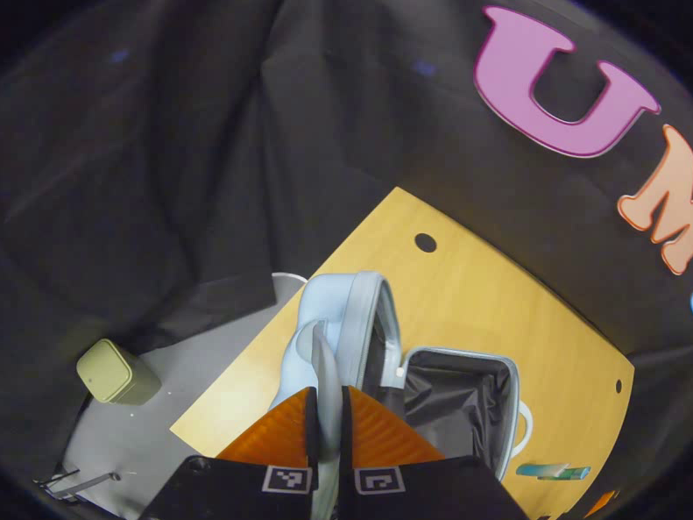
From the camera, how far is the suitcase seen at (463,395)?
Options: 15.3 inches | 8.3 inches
15.3 inches
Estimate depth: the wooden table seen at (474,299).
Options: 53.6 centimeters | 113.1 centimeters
53.6 centimeters
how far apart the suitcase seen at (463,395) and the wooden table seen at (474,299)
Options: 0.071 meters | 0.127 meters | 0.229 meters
0.229 meters
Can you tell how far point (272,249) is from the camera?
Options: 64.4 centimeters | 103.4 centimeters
103.4 centimeters
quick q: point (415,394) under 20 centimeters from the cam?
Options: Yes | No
No
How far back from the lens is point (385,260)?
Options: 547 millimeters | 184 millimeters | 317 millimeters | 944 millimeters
547 millimeters
